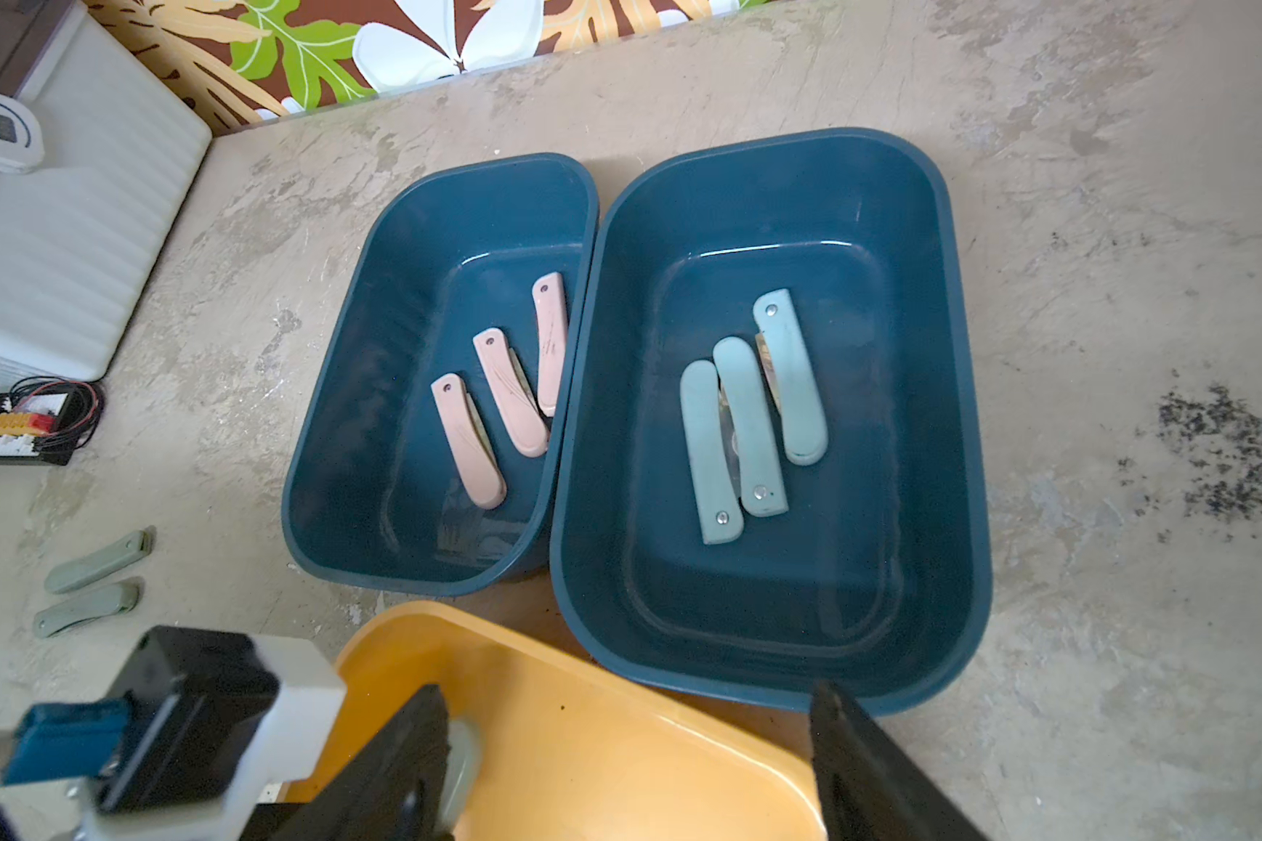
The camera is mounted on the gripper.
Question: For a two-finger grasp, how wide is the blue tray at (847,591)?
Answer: 164mm

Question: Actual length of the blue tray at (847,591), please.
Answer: 246mm

